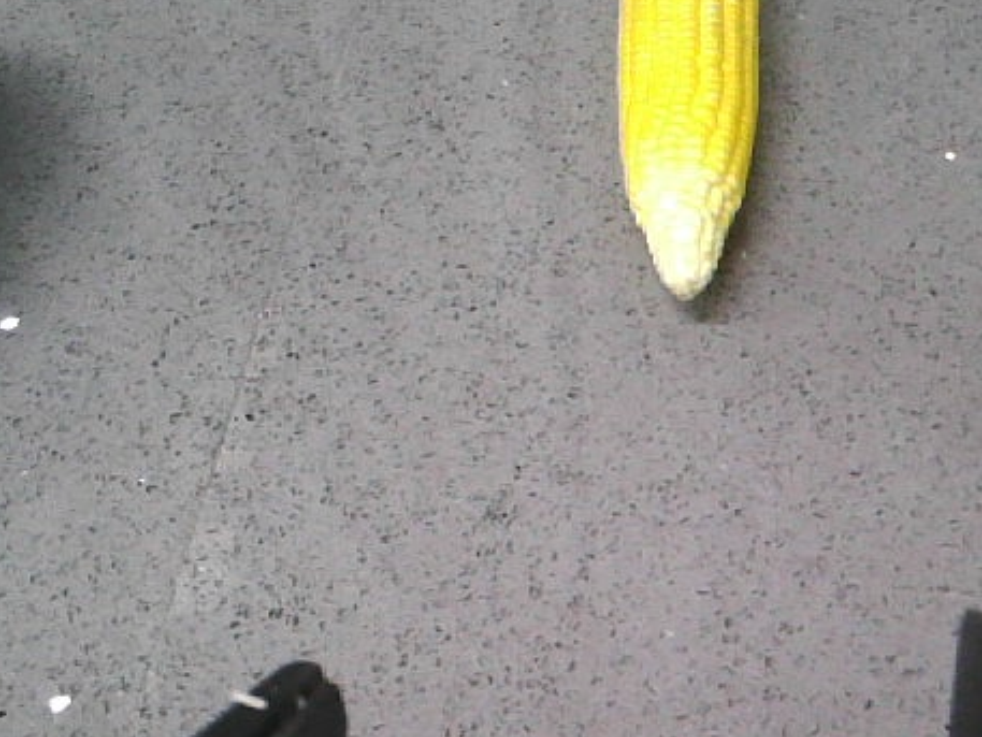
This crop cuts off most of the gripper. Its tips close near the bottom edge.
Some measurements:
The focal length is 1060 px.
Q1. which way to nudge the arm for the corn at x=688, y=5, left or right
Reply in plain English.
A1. It's right for the corn.

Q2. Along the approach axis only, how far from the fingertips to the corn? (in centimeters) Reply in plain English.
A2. It's 28.3 cm.

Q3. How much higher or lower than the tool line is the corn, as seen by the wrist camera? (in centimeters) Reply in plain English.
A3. A correction of 8.2 cm up.

